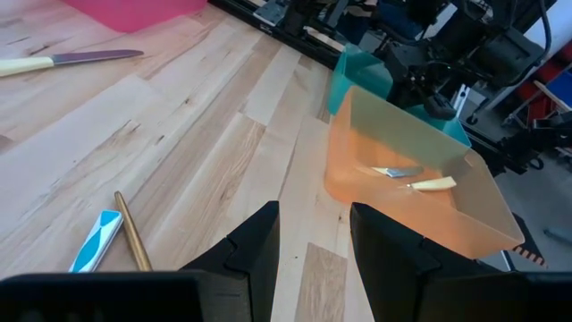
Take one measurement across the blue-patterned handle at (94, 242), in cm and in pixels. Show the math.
Actual size ≈ 1.6 cm
Opposite edges: (86, 237), (106, 249)
Apparent size = √((106 − 86)² + (249 − 237)²) = 23 px
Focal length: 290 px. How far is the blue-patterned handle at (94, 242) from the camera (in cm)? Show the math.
Distance = focal length × actual size ÷ apparent size = 290 × 1.6 ÷ 23 = 20.2 cm
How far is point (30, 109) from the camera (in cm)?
25.7
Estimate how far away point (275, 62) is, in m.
0.531
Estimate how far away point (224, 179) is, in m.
0.302
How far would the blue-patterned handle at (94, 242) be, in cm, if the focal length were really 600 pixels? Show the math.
Distance = focal length × actual size ÷ apparent size = 600 × 1.6 ÷ 23 = 41.7 cm
